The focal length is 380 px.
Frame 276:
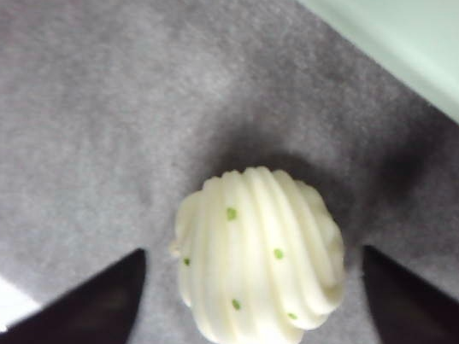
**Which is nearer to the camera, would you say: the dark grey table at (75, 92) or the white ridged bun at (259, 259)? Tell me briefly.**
The white ridged bun.

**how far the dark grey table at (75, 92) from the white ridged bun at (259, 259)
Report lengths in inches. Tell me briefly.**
Roughly 3.3 inches in a straight line.

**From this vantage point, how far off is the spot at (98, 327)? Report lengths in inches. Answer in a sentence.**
The depth is 3.7 inches.

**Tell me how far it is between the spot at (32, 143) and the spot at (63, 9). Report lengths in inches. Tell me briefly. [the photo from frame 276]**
Best guess: 1.9 inches.

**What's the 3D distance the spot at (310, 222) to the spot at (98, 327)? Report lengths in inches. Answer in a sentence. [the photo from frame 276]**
That's roughly 2.3 inches.

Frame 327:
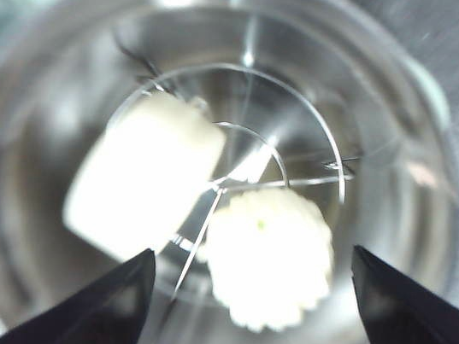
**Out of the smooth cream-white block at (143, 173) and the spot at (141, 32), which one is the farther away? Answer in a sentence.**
The spot at (141, 32) lies farther out.

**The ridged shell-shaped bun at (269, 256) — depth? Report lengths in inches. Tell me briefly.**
About 5.6 inches.

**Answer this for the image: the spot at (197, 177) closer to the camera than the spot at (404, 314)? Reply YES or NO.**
NO

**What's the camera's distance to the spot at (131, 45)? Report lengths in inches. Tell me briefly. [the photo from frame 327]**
Depth: 6.8 inches.

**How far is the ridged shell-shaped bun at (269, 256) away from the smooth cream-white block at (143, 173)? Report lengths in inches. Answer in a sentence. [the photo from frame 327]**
That's roughly 2.1 inches.

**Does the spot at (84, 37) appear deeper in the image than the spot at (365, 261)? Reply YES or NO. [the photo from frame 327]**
YES

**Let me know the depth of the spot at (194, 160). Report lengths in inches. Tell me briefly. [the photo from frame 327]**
5.3 inches.

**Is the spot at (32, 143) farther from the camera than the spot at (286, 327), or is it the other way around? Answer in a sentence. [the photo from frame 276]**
The farther one is the spot at (32, 143).

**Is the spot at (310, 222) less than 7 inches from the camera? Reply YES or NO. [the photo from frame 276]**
YES

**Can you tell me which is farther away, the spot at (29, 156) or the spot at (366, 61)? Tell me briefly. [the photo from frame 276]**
Farther: the spot at (29, 156)

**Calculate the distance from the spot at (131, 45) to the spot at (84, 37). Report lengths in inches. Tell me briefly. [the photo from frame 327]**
About 0.8 inches.

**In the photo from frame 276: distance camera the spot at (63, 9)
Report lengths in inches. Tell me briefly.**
Depth: 5.0 inches.

